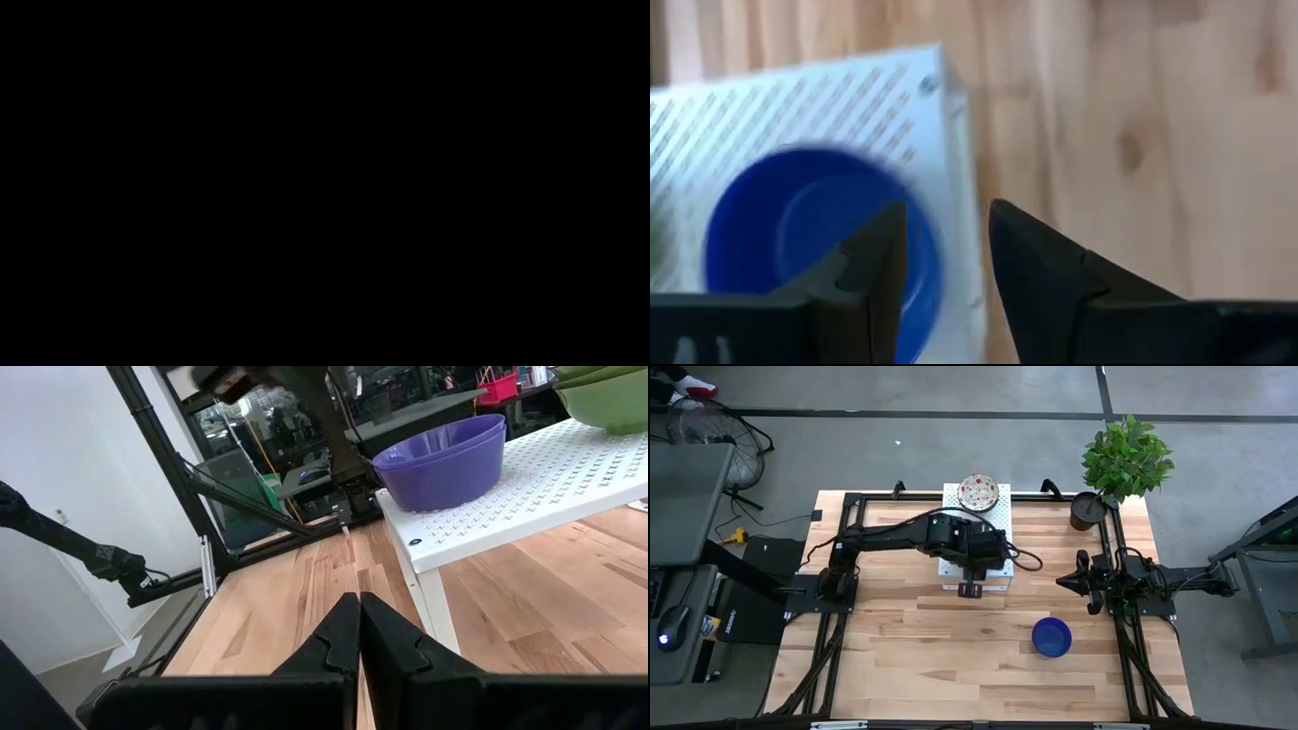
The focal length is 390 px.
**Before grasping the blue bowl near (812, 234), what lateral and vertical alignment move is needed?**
I'd say 7.2 cm to the left and 6.3 cm down.

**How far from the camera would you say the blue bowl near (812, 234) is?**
Around 22.0 cm.

